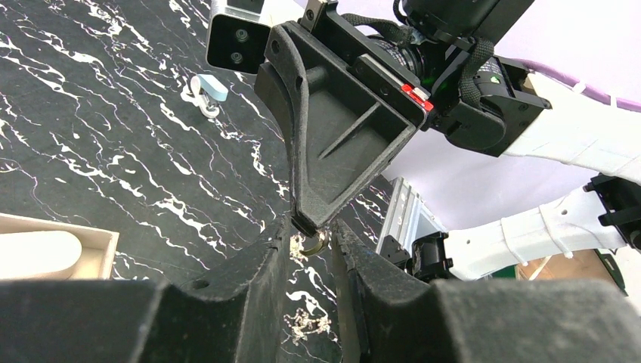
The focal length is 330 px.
**Which side of the photo is the box @ (99, 240) not on, left or right?**
right

**Sliding the camera sideways to get the white oval cushion @ (38, 253) out of the shot quickest, which way should it move, right or left?**
right

